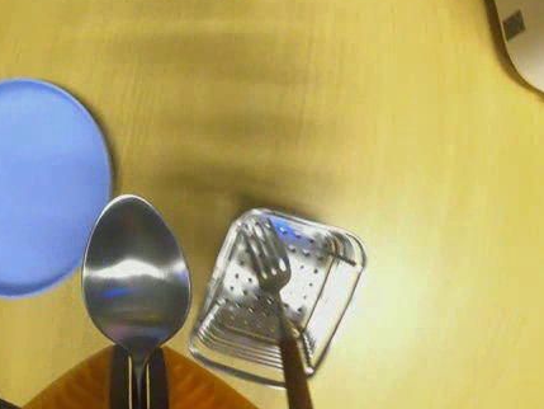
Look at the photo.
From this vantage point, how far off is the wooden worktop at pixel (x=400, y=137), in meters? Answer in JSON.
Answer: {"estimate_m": 0.315}
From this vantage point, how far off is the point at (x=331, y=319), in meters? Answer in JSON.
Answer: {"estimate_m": 0.293}
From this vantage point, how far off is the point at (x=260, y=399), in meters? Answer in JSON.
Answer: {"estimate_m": 0.297}
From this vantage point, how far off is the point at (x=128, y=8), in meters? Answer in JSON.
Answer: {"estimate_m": 0.332}
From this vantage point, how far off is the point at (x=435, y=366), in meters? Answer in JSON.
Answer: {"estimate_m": 0.300}
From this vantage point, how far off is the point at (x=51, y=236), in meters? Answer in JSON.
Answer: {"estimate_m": 0.314}
